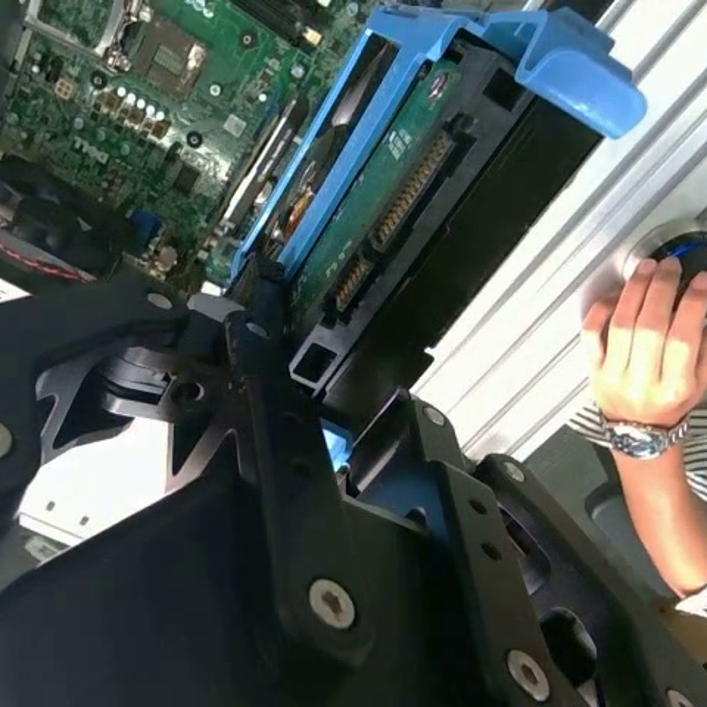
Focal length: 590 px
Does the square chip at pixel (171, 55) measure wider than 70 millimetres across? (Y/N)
N.
